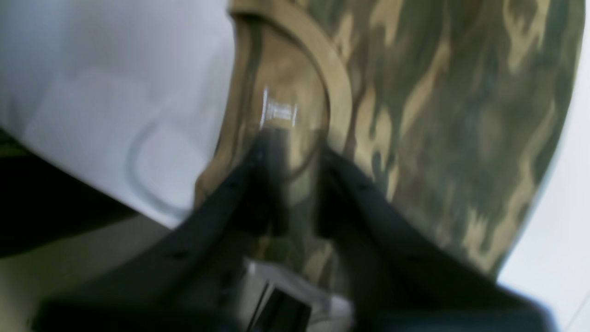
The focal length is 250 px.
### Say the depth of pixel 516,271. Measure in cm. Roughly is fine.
18 centimeters

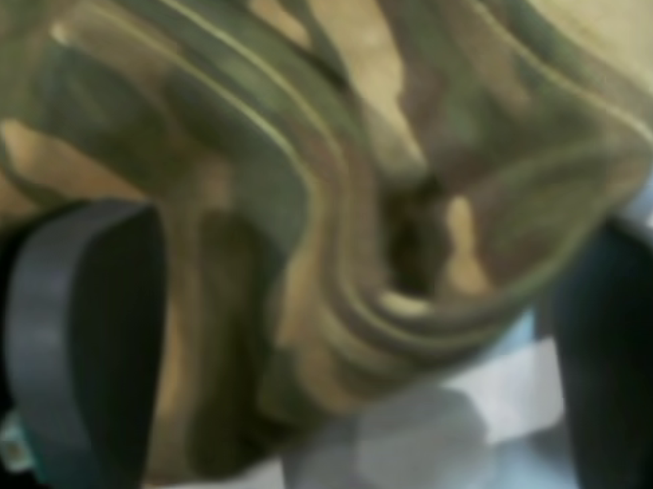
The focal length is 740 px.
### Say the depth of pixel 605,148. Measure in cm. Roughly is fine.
9 centimeters

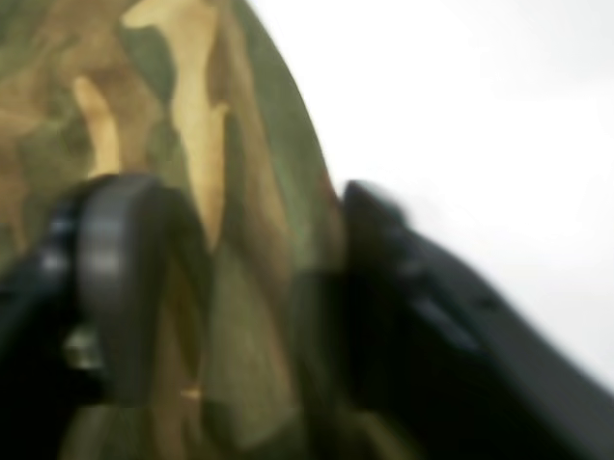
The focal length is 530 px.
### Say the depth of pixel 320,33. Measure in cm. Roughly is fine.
12 centimeters

